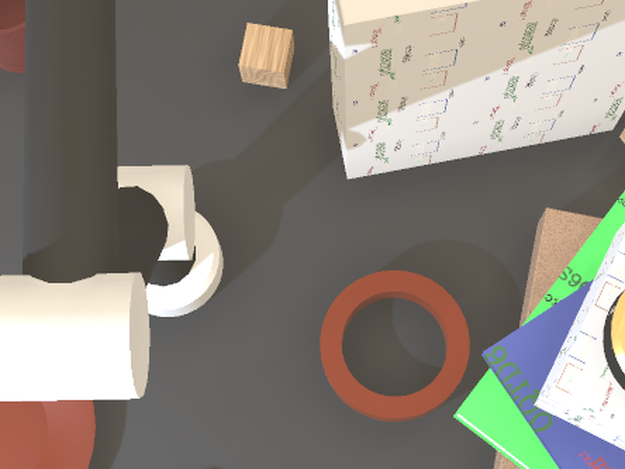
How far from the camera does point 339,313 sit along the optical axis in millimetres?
932

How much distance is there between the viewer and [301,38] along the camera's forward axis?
39.75 inches

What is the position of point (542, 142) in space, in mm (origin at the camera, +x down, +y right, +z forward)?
(-69, 174, 982)

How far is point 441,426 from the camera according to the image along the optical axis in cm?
93.4

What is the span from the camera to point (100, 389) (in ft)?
1.98

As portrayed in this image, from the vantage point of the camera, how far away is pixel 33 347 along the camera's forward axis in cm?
59.2

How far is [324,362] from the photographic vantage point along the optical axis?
92.4 centimetres

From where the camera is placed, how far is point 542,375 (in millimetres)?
852

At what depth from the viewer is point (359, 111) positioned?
838 millimetres

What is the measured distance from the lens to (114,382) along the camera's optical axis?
59.9 centimetres
